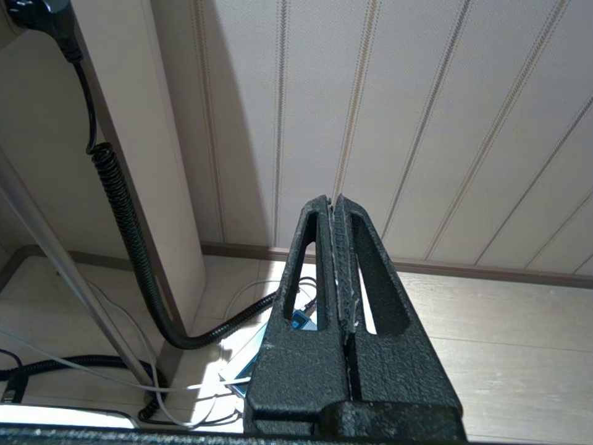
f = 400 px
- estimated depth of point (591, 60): 53.0 cm
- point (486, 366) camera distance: 84.6 cm
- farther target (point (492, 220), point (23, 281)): point (23, 281)
